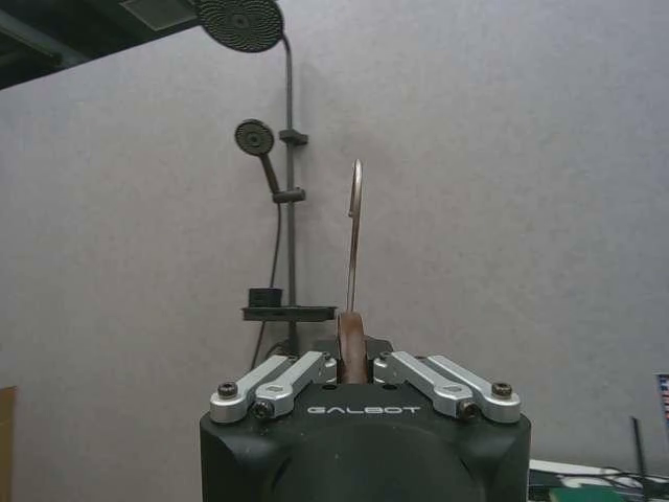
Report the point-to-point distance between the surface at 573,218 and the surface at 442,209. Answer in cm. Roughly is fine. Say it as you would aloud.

Thirty-three centimetres.

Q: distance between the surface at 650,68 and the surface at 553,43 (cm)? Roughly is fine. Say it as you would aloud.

Twenty-three centimetres.

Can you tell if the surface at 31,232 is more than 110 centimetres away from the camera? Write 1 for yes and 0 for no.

1

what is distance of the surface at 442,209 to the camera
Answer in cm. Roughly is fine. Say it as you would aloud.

One hundred seventeen centimetres.

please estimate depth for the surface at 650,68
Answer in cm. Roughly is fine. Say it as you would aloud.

One hundred centimetres.

